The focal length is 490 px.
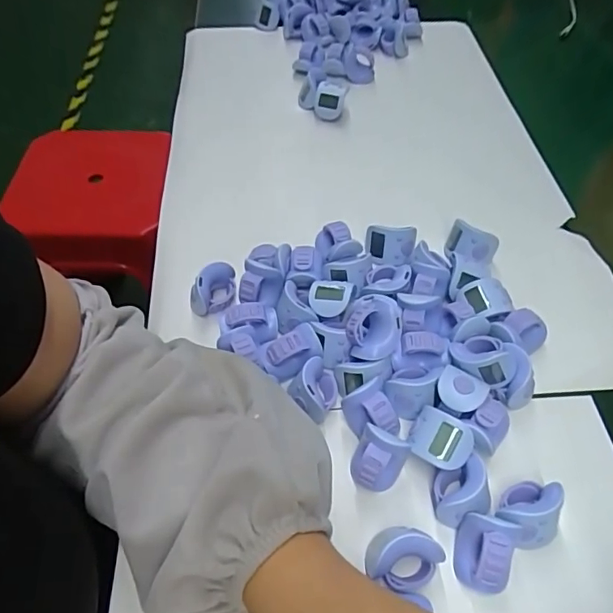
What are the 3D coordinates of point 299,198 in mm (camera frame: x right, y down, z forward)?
(-12, -179, 860)

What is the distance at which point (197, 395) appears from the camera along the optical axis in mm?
256

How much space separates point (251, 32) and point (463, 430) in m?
0.609

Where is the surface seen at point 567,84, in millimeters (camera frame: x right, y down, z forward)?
(505, -423, 999)

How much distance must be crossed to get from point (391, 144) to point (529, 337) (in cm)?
44.2

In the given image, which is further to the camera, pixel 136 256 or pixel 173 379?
pixel 136 256

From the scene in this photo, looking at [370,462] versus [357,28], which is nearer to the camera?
[370,462]

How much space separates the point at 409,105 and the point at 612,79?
1.933ft

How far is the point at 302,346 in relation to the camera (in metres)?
0.325

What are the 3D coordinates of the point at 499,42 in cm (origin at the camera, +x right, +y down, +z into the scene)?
(33.4, -45.2, 90.4)

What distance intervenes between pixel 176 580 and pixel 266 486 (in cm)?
6.0

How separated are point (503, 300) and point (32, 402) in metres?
0.304

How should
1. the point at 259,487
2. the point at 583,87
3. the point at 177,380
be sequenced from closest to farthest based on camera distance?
the point at 259,487
the point at 177,380
the point at 583,87

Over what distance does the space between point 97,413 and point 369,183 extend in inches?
25.09

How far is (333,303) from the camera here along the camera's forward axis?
35.0 cm

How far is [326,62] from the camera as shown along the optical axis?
582mm

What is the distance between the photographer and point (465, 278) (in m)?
0.366

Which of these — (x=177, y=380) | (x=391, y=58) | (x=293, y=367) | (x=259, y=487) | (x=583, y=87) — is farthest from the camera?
(x=583, y=87)

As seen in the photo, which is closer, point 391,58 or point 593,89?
point 391,58

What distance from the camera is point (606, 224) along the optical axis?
172.6cm

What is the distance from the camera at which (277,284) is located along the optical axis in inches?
14.51

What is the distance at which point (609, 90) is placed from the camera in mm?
1007

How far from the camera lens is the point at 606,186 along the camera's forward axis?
1640 millimetres
